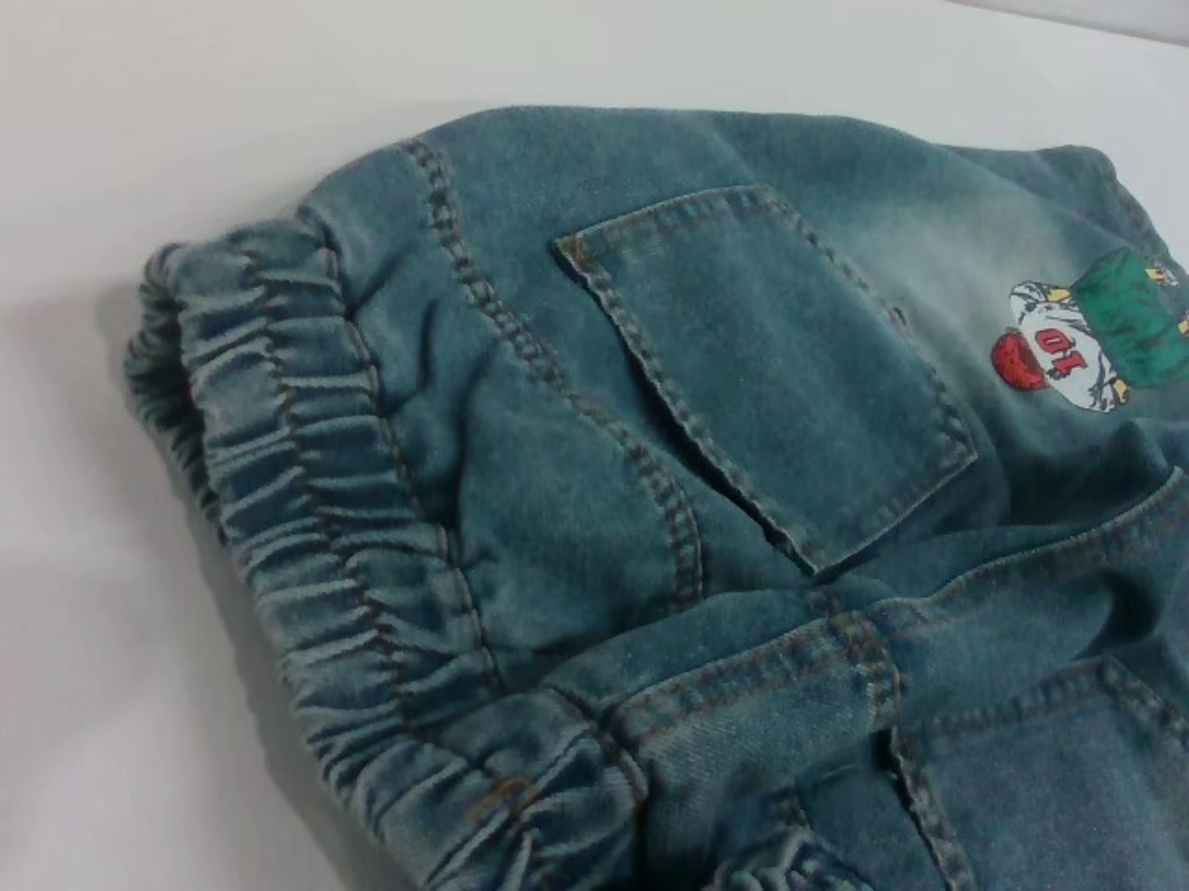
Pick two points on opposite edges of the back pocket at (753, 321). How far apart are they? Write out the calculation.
Real size ~ 12.0 cm
Edges: (664, 204), (901, 518)
Size in the image = sqrt((901 - 664)**2 + (518 - 204)**2) = 393 px
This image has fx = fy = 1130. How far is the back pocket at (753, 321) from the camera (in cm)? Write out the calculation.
Distance from the camera = focal length * real size / size in the image = 1130 * 12.0 / 393 = 34.5 cm
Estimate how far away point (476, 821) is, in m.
0.20
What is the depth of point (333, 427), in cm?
23.6
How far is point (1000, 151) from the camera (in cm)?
49.7
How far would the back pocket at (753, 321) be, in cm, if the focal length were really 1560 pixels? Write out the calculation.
Distance from the camera = focal length * real size / size in the image = 1560 * 12.0 / 393 = 47.6 cm
